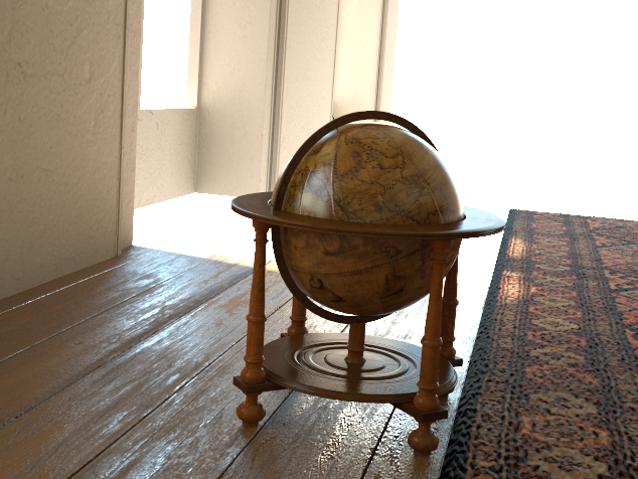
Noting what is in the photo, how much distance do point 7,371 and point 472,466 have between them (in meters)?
2.36

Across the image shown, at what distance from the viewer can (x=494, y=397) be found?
462cm

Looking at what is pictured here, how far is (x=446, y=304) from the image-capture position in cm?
456

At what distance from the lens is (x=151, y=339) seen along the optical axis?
5.24 m

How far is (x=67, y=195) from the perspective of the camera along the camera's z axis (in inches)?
259

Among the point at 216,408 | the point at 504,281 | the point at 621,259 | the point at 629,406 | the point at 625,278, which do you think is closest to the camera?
the point at 216,408

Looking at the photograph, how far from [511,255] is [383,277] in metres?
5.11

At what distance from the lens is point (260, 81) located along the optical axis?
11456 millimetres

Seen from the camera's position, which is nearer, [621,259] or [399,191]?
[399,191]

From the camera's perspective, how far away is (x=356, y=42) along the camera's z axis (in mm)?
18929

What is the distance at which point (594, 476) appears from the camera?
148 inches

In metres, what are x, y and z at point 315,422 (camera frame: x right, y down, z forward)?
(-0.02, 0.84, 4.17)

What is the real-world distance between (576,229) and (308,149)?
7.40 m

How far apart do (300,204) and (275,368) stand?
793 millimetres

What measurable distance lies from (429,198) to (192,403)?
1.51 m

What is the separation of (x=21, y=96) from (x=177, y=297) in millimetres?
1738

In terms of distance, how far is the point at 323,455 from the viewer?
381cm

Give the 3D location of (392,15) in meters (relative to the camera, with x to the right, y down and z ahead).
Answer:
(1.66, -5.02, 19.90)

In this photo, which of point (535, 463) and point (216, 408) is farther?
point (216, 408)

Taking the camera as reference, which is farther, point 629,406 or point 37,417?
point 629,406

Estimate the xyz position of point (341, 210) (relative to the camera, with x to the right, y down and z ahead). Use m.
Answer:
(0.10, -0.12, 3.79)

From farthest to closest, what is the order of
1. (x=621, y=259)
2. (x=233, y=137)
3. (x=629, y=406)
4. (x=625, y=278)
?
(x=233, y=137)
(x=621, y=259)
(x=625, y=278)
(x=629, y=406)

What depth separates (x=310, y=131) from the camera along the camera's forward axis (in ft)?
44.7
